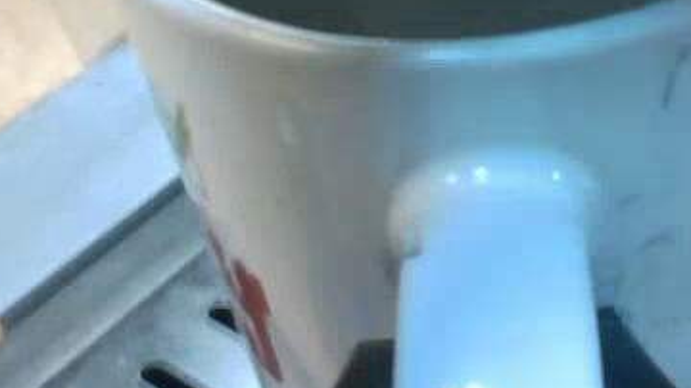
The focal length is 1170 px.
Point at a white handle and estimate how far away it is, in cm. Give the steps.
Position in the image: (490, 325)
Opposite edges: (395, 375), (602, 371)
Size in the image = √((602 - 395)² + (375 - 371)²) = 207 px
Actual size ≈ 1.7 cm
Depth = focal length · actual size / size in the image = 1170 · 1.7 / 207 = 9.6 cm
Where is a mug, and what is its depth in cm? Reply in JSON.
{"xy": [480, 56], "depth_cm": 10.1}
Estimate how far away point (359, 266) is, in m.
0.12
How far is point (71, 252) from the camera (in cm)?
23.3
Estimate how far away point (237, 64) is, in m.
0.11
